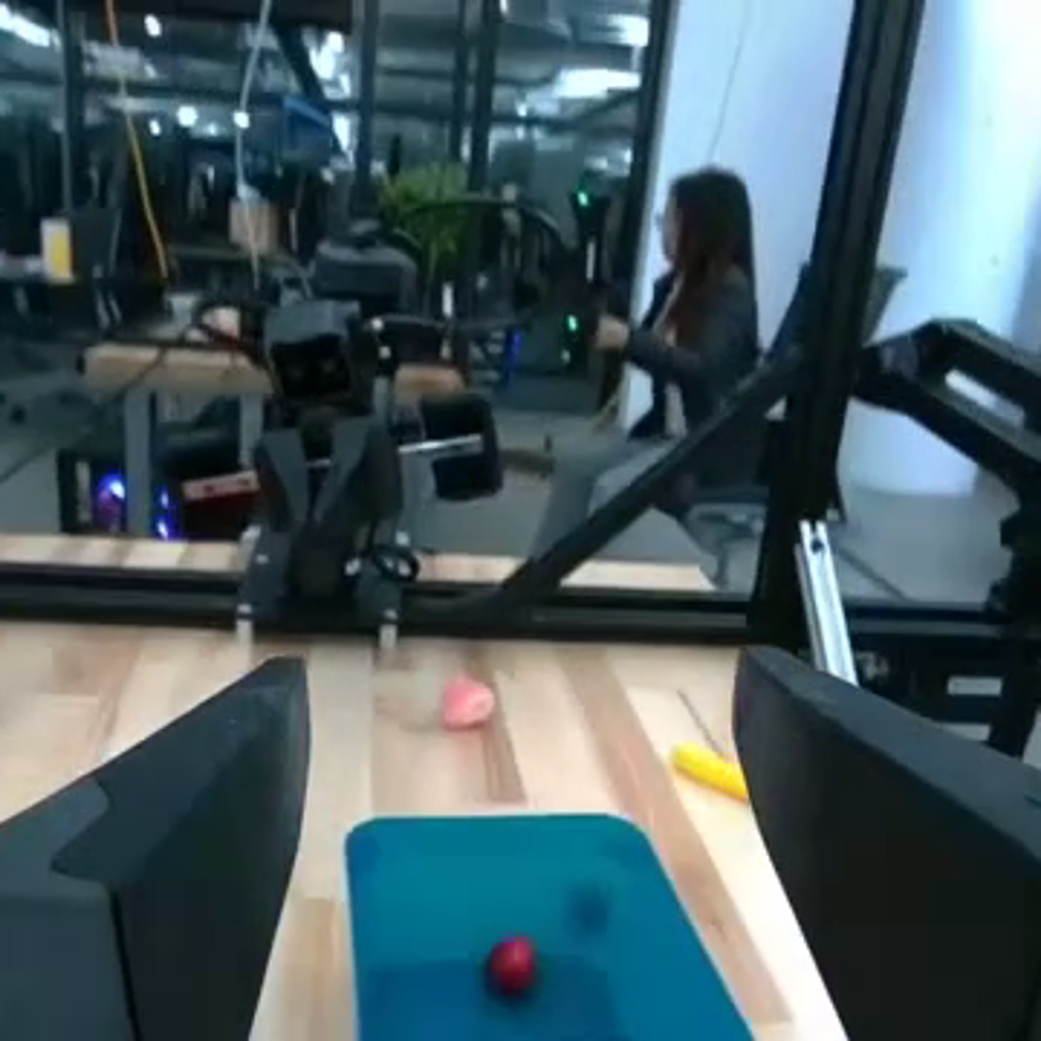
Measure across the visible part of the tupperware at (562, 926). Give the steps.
Actual size ≈ 14.3 cm
Opposite edges: (351, 926), (695, 926)
Size in pixels = 695 − 351 = 344 px
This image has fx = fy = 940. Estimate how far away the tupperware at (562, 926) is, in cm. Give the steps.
Distance from the camera = focal length × actual size ÷ size in pixels = 940 × 14.3 ÷ 344 = 39.1 cm
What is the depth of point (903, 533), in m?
3.53
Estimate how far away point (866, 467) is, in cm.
404.8
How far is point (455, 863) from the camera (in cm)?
40.4
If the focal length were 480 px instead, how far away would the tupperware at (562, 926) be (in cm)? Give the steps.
Distance from the camera = focal length × actual size ÷ size in pixels = 480 × 14.3 ÷ 344 = 20.0 cm
